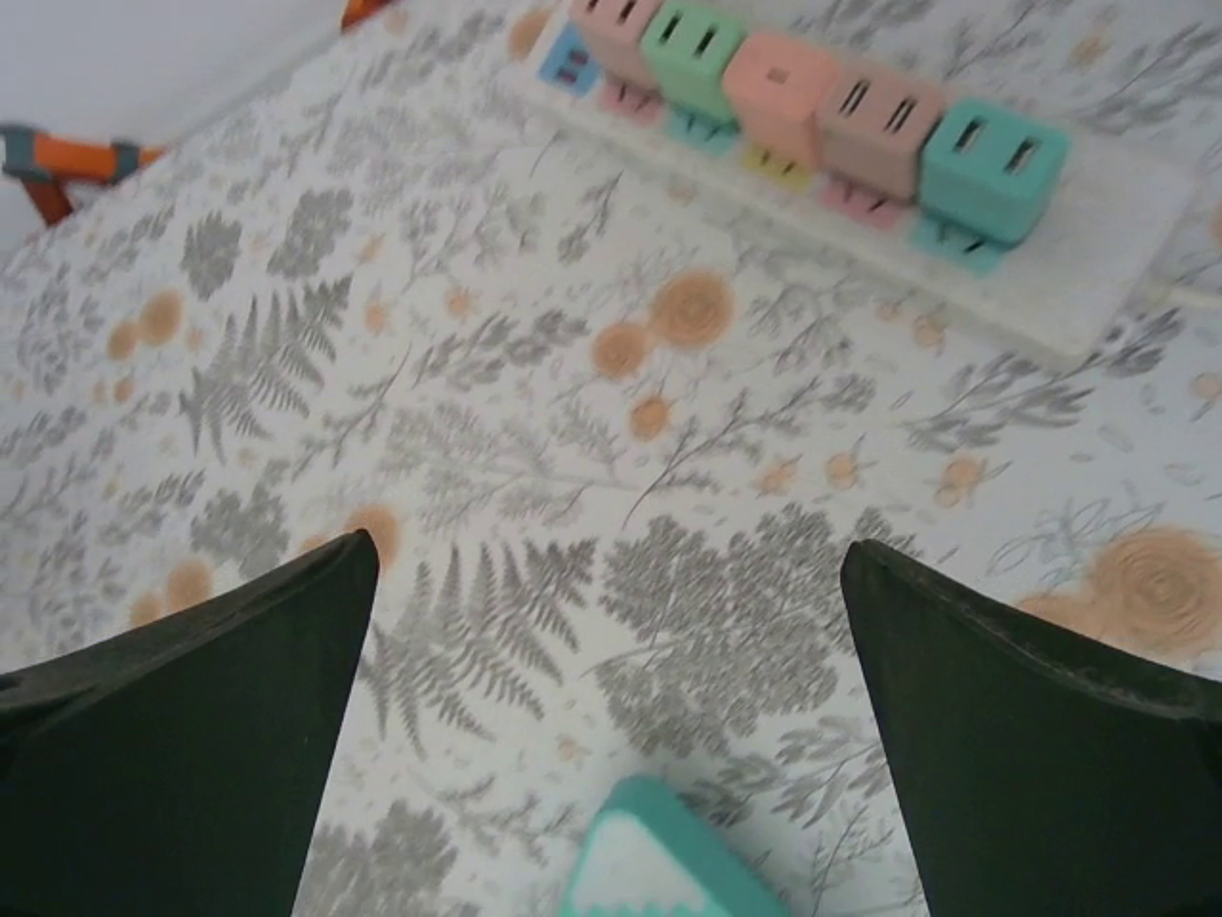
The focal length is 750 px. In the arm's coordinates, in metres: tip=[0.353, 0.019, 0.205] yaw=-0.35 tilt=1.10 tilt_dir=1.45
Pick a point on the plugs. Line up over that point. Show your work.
Plugs: pixel (783, 81)
Spot straight below the gripper: (801, 575)
Error right in the picture ≈ 0.016 m, after correcting for the viewing angle (in raw pixels, the point is left of the landing spot)
Error up in the picture ≈ 0.184 m
Picture right, in the arm's axes = (cos(yaw), sin(yaw)) = (cos(-0.35), sin(-0.35)) = (0.939, -0.343)
Picture up, in the arm's axes = (-sin(yaw), cos(yaw)) = (0.343, 0.939)
Move = error right × picture right + error up × picture up = 0.016 × (0.939, -0.343) + 0.184 × (0.343, 0.939) = (0.078, 0.167) m
Goal = tip + move = (0.353, 0.019) + (0.078, 0.167) = (0.431, 0.186) m
Length of the move = √(0.078² + 0.167²) = 0.184 m
Lined up before the move (within 0.02 m)? 0.184 ≥ 0.02, so no
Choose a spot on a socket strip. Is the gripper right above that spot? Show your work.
Socket strip: pixel (1108, 214)
Spot straight below the gripper: (801, 575)
Error right in the picture ≈ 0.122 m
Error up in the picture ≈ 0.129 m
Picture right, in the arm's axes = (cos(yaw), sin(yaw)) = (cos(-0.35), sin(-0.35)) = (0.939, -0.343)
Picture up, in the arm's axes = (-sin(yaw), cos(yaw)) = (0.343, 0.939)
Move = error right × picture right + error up × picture up = 0.122 × (0.939, -0.343) + 0.129 × (0.343, 0.939) = (0.159, 0.079) m
Goal = tip + move = (0.353, 0.019) + (0.159, 0.079) = (0.512, 0.098) m
Length of the move = √(0.159² + 0.079²) = 0.178 m
Lined up (within 0.02 m)? 0.178 ≥ 0.02, so no
